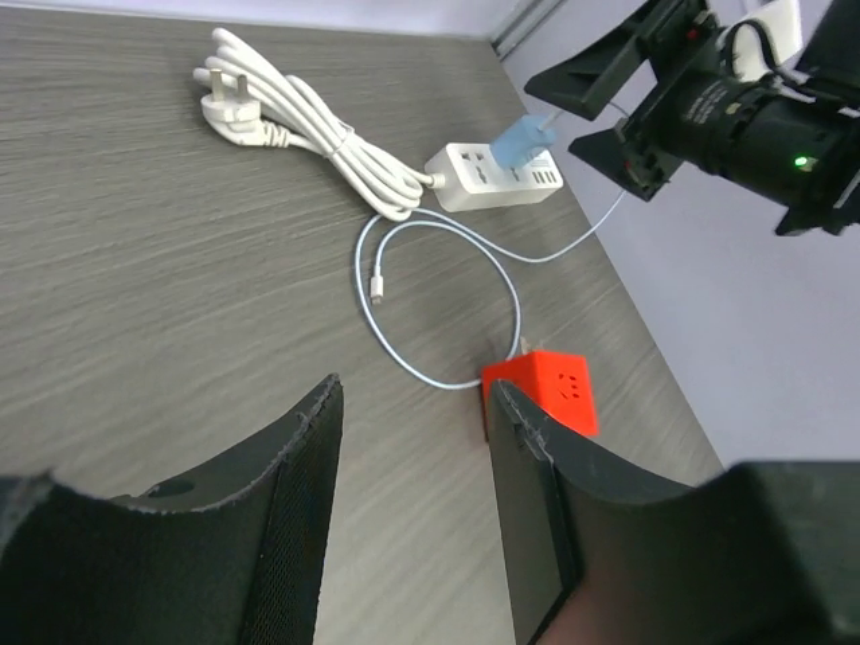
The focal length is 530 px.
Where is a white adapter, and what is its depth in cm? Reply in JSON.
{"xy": [479, 182], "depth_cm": 45.1}
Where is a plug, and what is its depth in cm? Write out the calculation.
Pixel: (231, 113)
Opposite edges: (204, 115), (259, 102)
Apparent span = √((259 - 204)² + (115 - 102)²) = 57 px
True span ≈ 3.5 cm
Distance = focal length × true span / apparent span = 530 × 3.5 / 57 = 32.5 cm
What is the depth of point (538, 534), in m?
0.092
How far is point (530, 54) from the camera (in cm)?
64.7
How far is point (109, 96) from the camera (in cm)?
30.5
